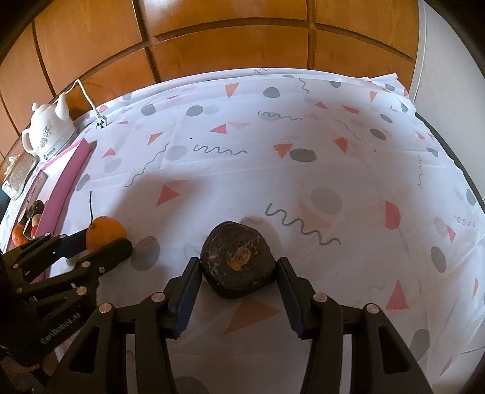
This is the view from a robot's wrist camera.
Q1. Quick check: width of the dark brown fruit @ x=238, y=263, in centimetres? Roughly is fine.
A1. about 4 centimetres

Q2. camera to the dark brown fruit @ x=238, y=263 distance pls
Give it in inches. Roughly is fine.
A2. about 4 inches

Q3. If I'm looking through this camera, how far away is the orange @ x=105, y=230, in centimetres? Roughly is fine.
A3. about 12 centimetres

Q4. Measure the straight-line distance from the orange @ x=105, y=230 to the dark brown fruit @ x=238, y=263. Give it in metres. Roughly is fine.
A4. about 0.11 metres

